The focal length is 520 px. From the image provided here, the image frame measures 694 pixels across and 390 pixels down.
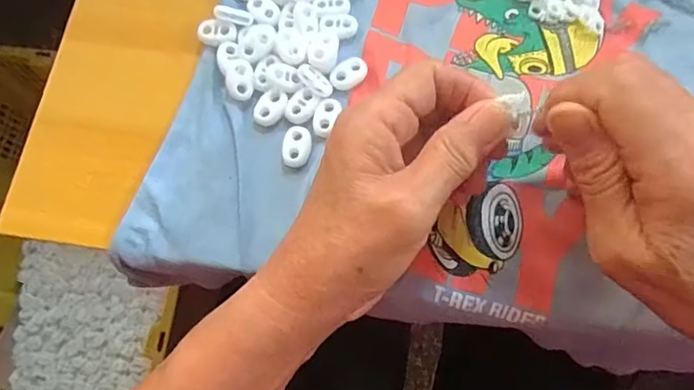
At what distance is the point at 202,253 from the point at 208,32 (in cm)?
12.7

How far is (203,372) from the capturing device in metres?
0.223

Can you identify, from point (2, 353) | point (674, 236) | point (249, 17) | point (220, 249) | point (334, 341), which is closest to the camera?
point (674, 236)

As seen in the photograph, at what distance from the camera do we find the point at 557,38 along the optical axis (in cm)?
29.2

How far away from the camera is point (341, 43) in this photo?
0.966ft

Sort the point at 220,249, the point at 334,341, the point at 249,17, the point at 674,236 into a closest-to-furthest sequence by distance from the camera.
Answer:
the point at 674,236 → the point at 220,249 → the point at 249,17 → the point at 334,341

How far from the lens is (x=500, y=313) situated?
0.848ft

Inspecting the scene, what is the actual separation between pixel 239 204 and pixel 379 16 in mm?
137

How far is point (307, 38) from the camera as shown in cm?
29.0

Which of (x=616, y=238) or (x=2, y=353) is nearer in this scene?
(x=616, y=238)

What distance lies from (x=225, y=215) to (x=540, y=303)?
0.168 metres

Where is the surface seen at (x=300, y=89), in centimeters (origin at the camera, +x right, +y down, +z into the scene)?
(-2.6, -5.9, 28.7)

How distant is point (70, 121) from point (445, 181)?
0.769 feet

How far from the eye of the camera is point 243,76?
0.948 ft

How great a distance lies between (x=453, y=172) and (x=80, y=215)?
0.799ft

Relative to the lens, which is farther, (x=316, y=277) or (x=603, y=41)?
(x=603, y=41)

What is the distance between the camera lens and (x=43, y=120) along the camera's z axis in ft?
0.986

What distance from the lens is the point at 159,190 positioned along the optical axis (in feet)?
0.915

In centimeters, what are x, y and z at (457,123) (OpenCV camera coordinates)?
(4.7, -3.1, 21.9)

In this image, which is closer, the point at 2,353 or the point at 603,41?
the point at 603,41

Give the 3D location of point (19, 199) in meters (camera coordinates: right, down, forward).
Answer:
(-0.184, 0.002, 0.294)

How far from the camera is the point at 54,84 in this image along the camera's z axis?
30.4 cm

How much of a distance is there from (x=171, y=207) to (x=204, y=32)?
103 mm
